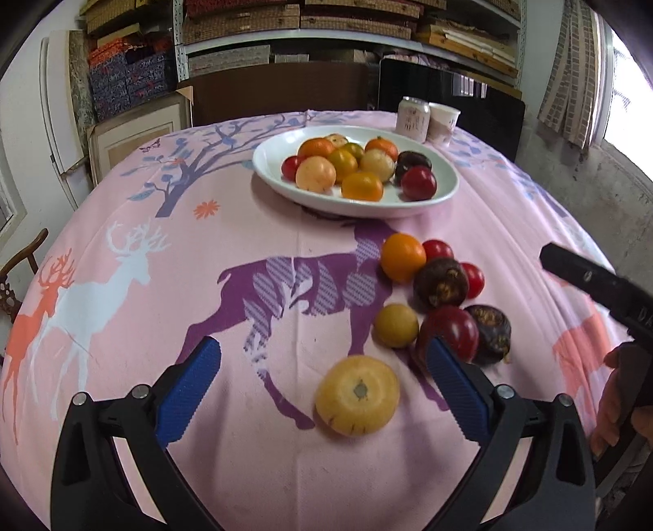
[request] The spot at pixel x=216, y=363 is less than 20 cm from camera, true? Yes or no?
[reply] yes
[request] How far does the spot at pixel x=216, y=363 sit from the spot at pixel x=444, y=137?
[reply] about 53.8 cm
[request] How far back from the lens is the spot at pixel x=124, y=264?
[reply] about 19.3 cm
